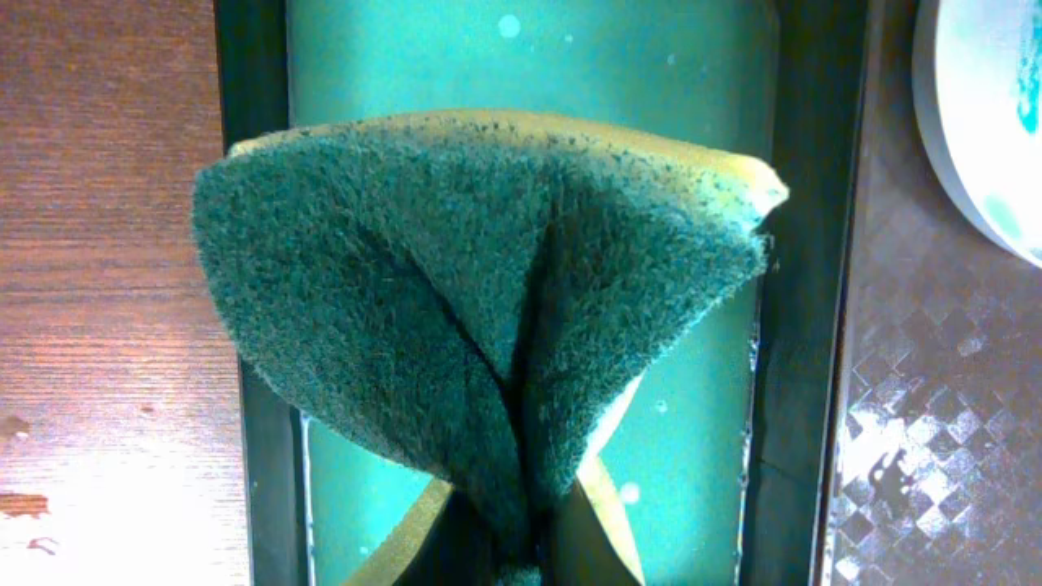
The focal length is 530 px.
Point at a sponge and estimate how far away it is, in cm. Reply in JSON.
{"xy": [464, 259], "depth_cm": 6.7}
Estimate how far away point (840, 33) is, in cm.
16.5
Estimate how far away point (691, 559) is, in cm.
21.8
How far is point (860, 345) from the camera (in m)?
0.218
